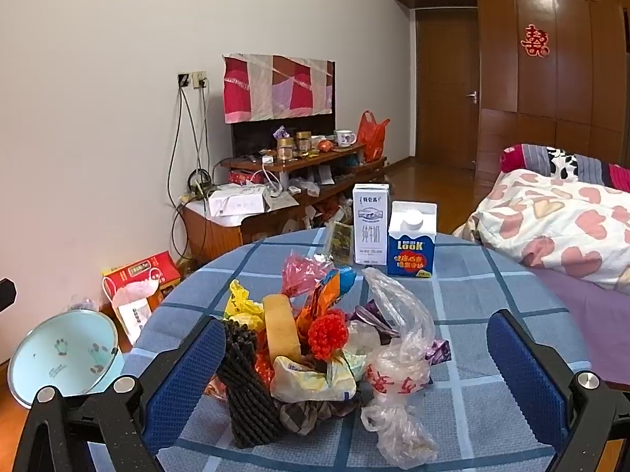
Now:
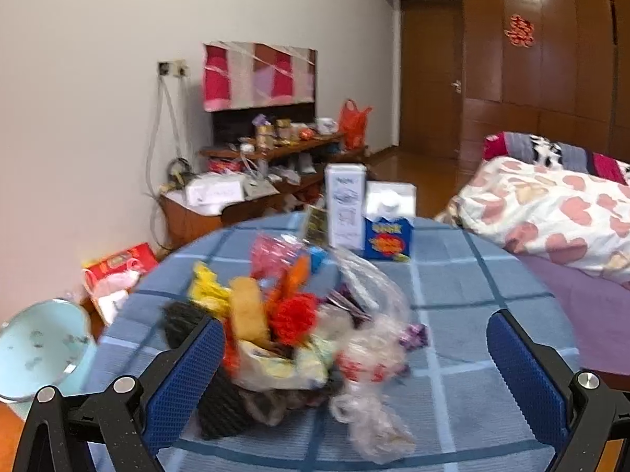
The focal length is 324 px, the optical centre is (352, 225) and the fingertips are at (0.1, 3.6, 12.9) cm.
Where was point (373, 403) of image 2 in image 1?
[400, 413]
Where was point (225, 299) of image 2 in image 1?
[258, 315]
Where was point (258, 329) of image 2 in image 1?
[291, 345]
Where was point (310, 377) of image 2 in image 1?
[343, 390]
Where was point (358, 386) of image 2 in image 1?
[386, 397]
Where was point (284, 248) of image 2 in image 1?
[313, 266]
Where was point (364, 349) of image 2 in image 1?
[392, 364]
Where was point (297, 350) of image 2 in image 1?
[330, 364]
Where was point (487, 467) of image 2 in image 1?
out of view
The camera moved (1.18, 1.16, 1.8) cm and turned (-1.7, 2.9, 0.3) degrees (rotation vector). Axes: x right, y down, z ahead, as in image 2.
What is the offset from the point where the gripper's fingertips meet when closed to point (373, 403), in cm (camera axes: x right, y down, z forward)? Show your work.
Match in image 1: (400, 413)
Lens distortion: too large to triangulate
Depth by eye ≈ 21.4 cm
Right of the camera ≈ 1.6 cm
Down from the camera ≈ 13.2 cm
From the fingertips = (right, down, depth) - fingertips = (1.6, 13.2, 21.4) - (0.1, 3.6, 12.9) = (1.5, 9.6, 8.5) cm
Between the fingers? no
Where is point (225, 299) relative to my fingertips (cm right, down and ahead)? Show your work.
Match in image 1: (258, 315)
Lens distortion: too large to triangulate
Depth by eye ≈ 28.4 cm
Right of the camera ≈ -12.1 cm
Down from the camera ≈ 7.0 cm
From the fingertips = (right, down, depth) - fingertips = (-12.1, 7.0, 28.4) - (0.1, 3.6, 12.9) = (-12.2, 3.4, 15.5) cm
Between the fingers? no
